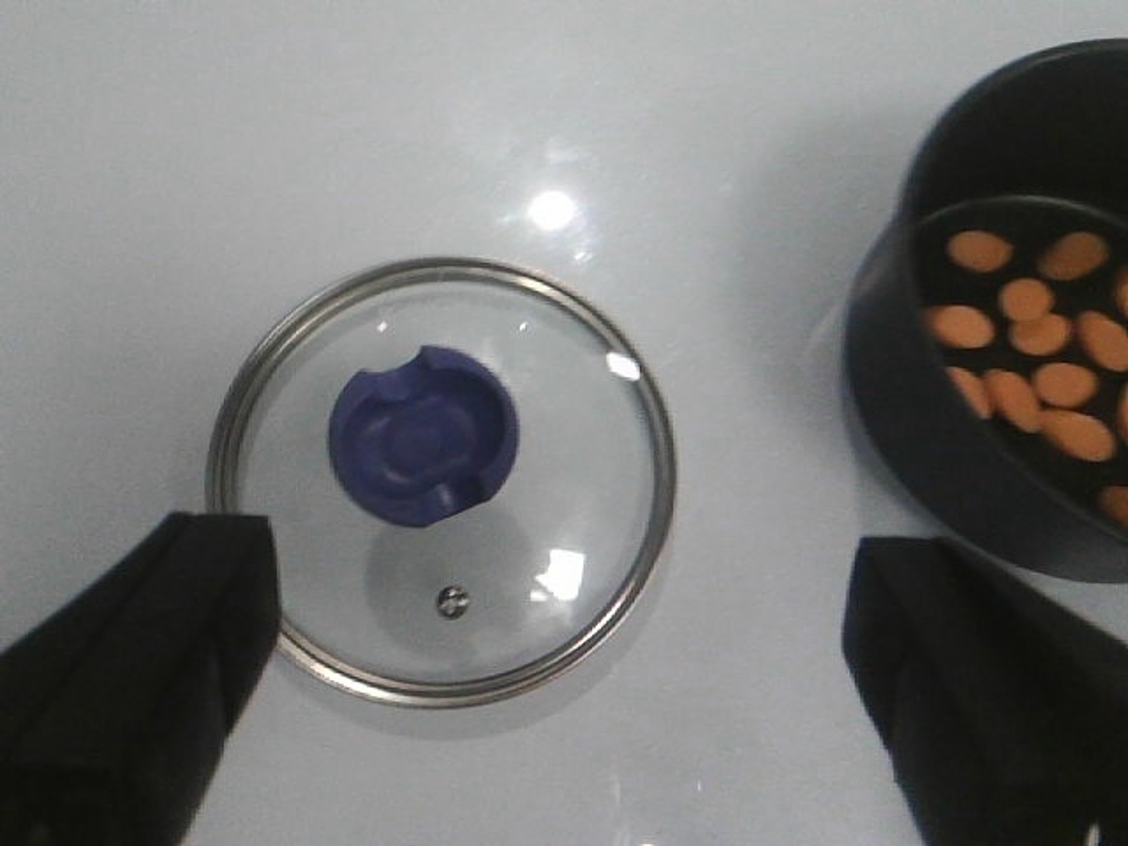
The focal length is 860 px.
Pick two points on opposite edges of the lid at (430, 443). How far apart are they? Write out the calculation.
Real size ~ 16.9 cm
Edges: (348, 281), (550, 677)
Size in pixels = sqrt((550 - 348)**2 + (677 - 281)**2) = 445 px
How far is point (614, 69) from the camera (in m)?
0.375
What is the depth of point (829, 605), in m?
0.306
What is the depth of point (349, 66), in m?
0.377
